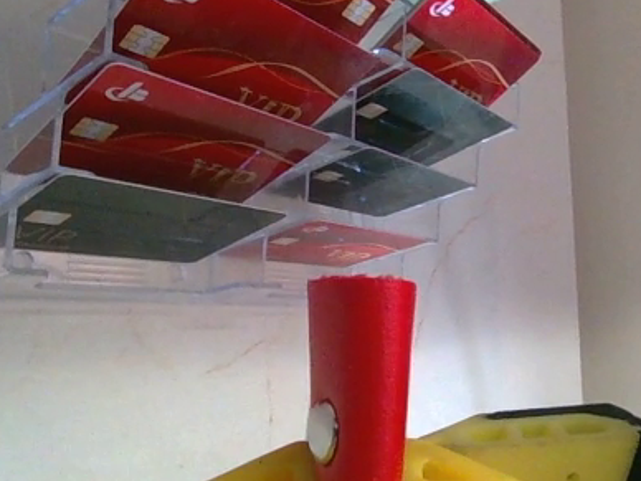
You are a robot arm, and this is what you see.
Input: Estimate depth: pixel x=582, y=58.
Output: Roughly 731 millimetres from the viewpoint.
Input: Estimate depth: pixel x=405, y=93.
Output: Roughly 240 millimetres from the viewpoint.
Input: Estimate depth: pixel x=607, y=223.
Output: Roughly 699 millimetres from the viewpoint.
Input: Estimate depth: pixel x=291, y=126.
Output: Roughly 208 millimetres from the viewpoint.
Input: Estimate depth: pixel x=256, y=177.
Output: Roughly 231 millimetres from the viewpoint.
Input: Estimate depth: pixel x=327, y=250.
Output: Roughly 294 millimetres from the viewpoint.
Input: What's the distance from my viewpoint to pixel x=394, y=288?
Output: Roughly 64 millimetres from the viewpoint.
